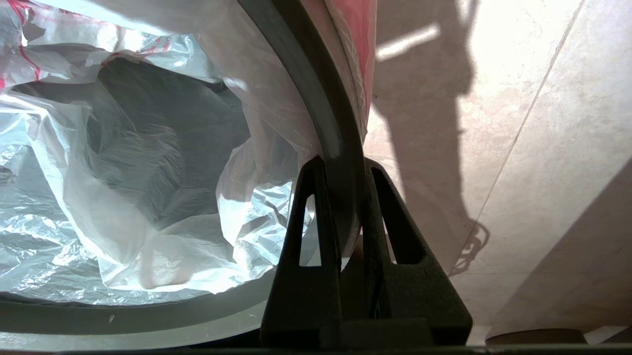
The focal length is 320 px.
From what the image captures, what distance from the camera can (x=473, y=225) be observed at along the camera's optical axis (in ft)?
1.900

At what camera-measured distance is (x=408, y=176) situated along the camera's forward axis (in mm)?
483

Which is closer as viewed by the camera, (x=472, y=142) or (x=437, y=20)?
(x=437, y=20)

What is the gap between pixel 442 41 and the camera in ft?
1.071

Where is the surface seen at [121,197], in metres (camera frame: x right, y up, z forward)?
(-0.126, -0.013, 0.204)

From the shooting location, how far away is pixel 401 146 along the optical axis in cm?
43.5

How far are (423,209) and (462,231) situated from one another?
113 mm

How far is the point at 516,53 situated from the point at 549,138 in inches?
5.91

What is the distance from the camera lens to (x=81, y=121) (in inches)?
7.50

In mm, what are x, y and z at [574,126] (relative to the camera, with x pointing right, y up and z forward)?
(327, 66, 399)

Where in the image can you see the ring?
[320, 98]

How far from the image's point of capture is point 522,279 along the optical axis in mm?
724

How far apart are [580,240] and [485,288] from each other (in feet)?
0.802

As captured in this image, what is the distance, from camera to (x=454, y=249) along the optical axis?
0.643 m

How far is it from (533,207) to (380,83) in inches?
14.53

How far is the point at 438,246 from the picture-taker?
2.079ft

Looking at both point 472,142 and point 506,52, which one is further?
point 472,142

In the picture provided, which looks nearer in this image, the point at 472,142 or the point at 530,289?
the point at 472,142
